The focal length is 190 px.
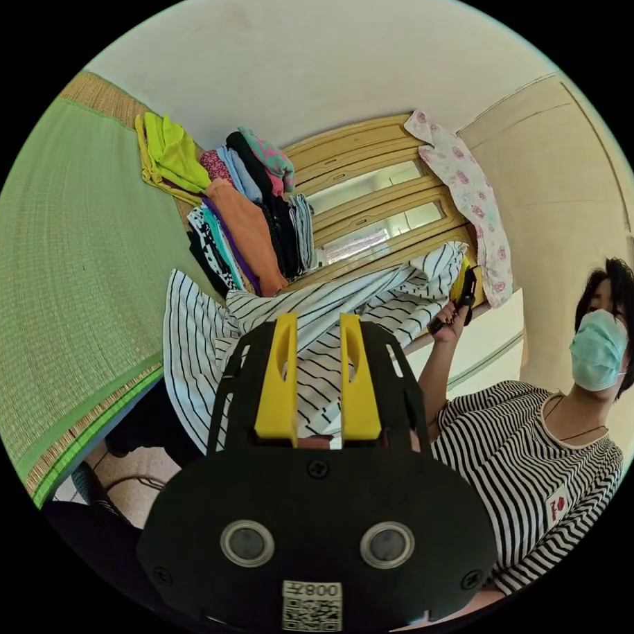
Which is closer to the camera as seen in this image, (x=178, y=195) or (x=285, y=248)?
(x=178, y=195)

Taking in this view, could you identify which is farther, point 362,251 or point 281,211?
point 362,251

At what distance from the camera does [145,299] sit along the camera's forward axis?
280mm

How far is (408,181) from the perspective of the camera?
119.4 cm

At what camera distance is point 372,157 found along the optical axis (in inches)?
43.87

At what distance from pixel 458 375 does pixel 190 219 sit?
223.9 cm

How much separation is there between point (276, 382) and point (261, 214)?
2.678ft

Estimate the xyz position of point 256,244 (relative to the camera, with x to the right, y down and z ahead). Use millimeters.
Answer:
(-187, -223, 560)

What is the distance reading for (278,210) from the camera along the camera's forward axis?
2.910ft

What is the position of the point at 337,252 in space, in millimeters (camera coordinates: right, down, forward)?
(145, -466, 1370)

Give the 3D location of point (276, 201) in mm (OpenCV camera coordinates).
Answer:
(-205, -591, 889)

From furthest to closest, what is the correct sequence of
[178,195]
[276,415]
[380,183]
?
[380,183]
[178,195]
[276,415]

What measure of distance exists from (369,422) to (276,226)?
37.79 inches

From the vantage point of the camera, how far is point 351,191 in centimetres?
126.1

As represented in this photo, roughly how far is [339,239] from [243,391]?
141.5 centimetres

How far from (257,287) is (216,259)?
16.3cm

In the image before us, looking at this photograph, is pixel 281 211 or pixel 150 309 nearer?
pixel 150 309

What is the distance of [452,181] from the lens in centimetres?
107.6

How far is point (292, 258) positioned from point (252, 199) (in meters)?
0.376

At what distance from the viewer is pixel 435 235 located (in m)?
1.297

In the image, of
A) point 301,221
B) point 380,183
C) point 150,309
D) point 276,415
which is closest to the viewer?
point 276,415

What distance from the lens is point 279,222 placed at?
0.883 m

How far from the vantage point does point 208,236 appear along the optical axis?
54.6 cm
